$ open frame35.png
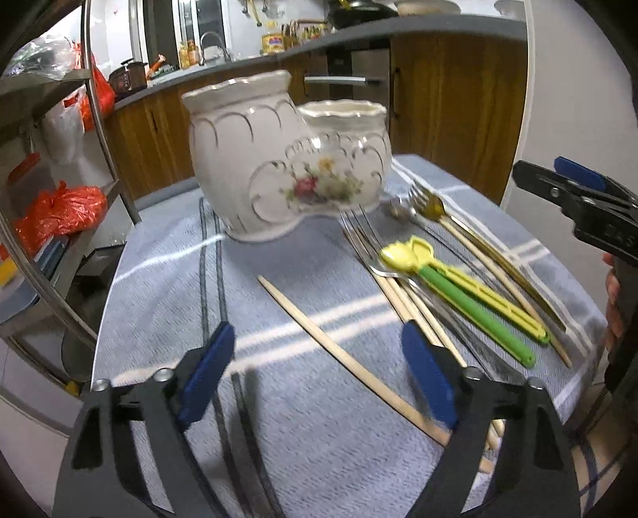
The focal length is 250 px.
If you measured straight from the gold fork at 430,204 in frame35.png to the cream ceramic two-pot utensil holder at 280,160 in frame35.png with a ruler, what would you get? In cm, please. 14.6
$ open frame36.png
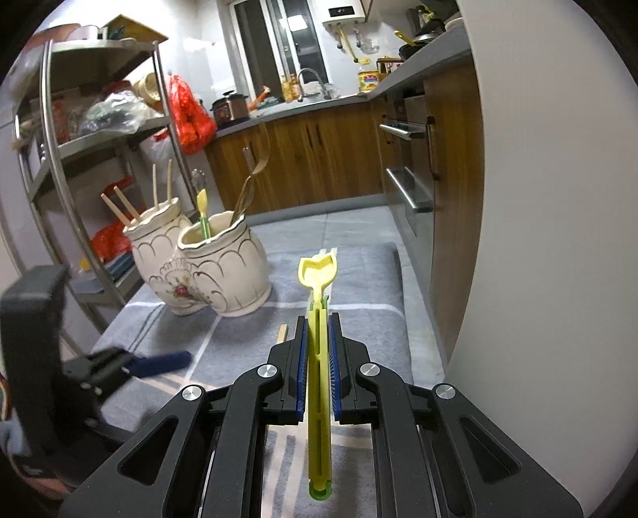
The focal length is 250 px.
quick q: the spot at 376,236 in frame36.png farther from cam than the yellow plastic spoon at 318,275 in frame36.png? Yes.
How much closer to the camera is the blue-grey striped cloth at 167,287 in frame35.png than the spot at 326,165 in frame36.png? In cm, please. 137.1
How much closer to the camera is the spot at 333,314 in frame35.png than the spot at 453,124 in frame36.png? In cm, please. 18.2
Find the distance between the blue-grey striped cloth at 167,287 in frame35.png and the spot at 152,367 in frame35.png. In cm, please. 7.1
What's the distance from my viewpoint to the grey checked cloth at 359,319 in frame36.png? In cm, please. 22.2
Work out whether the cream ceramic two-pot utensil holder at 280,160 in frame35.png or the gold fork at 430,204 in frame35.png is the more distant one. gold fork
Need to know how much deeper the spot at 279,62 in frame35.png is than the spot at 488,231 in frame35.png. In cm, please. 93.5
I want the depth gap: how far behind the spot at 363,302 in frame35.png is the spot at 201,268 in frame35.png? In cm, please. 3.3
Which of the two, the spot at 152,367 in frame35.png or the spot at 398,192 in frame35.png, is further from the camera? spot at 398,192 in frame35.png
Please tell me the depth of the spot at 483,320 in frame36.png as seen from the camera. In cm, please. 15.6
